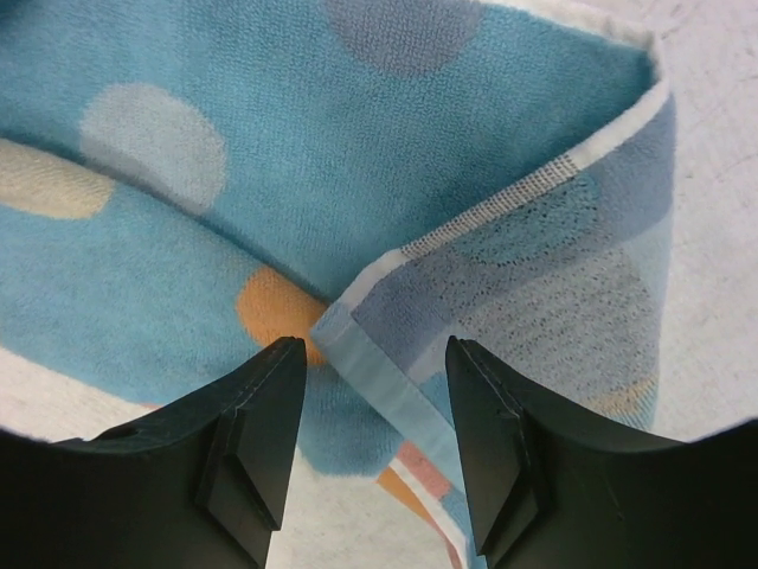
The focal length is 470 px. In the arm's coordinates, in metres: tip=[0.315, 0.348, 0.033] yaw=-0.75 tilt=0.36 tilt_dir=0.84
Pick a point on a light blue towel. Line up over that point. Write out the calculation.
Light blue towel: at (422, 171)
Going straight down, the gripper lands at: (368, 325)
Error right in the picture ≈ 0.017 m
Error up in the picture ≈ 0.048 m
Picture right, in the arm's axes = (cos(yaw), sin(yaw)) = (cos(-0.75), sin(-0.75)) = (0.732, -0.682)
Picture up, in the arm's axes = (-sin(yaw), cos(yaw)) = (0.682, 0.732)
Move = error right * picture right + error up * picture up = 0.017 * (0.732, -0.682) + 0.048 * (0.682, 0.732) = (0.045, 0.024) m
Target = tip + move = (0.315, 0.348) + (0.045, 0.024) = (0.360, 0.372) m
Distance to move = sqrt(0.045^2 + 0.024^2) = 0.051 m
Lined up to begin with (within 0.02 m)? 0.051 >= 0.02, so no
